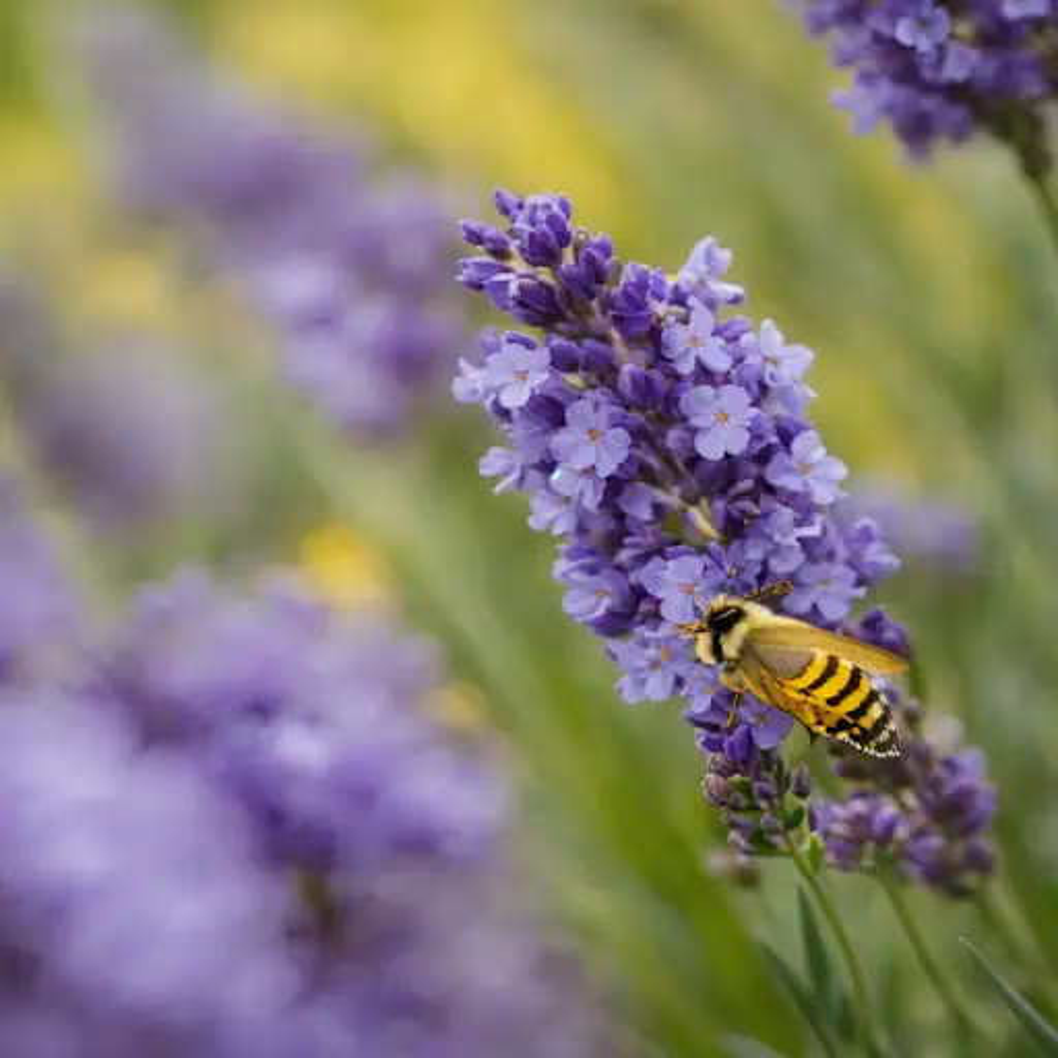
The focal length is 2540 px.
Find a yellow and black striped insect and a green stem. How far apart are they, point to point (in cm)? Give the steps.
Yellow and black striped insect: at (798, 668), depth ≈ 15.2 cm
Green stem: at (924, 953), depth ≈ 16.8 cm
Difference across the image ≈ 2.2 cm
Depth difference = 16.8 - 15.2 = 1.6 cm
Straight-line distance = sqrt(difference across the image^2 + depth difference^2) = sqrt(2.2^2 + 1.6^2) = 2.7 cm
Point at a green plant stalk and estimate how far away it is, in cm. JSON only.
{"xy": [842, 945], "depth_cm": 15.8}
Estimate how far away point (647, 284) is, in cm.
15.6
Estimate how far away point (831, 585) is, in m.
0.158
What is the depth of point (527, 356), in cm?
15.5
